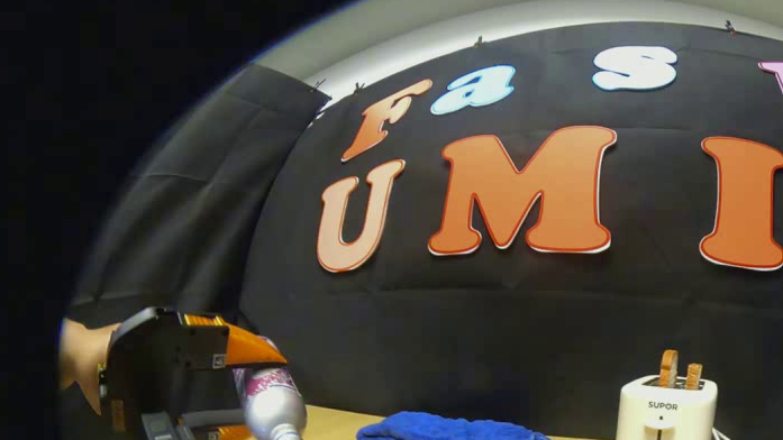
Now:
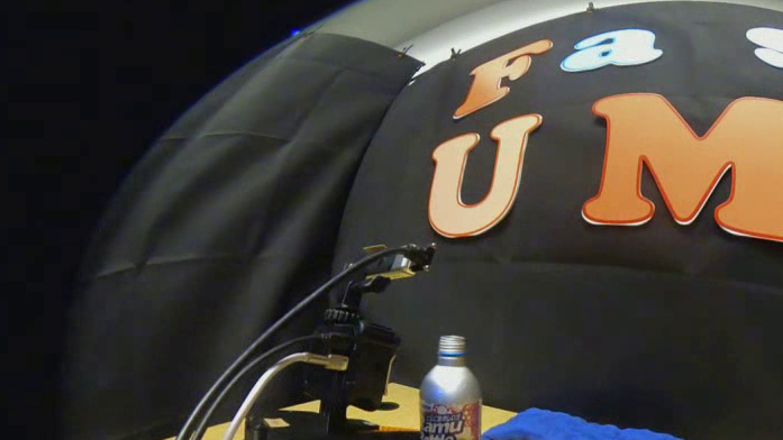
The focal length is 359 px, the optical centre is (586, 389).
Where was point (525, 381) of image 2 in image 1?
[395, 390]
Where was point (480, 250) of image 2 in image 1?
[356, 283]
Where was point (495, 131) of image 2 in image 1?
[370, 176]
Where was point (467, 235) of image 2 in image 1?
[346, 269]
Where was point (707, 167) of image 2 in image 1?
[522, 197]
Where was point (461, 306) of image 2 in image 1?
[343, 332]
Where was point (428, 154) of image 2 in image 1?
[319, 195]
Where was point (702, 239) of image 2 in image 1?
[519, 258]
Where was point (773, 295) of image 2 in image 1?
[576, 298]
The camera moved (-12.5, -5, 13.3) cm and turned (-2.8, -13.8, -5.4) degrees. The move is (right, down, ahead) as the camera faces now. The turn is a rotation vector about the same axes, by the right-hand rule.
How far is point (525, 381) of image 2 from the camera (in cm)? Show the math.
In image 1: (395, 390)
Lens distortion: too large to triangulate
Depth ≈ 68.8 cm
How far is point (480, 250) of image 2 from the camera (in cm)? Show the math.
In image 1: (356, 283)
Lens distortion: too large to triangulate
Depth ≈ 64.9 cm
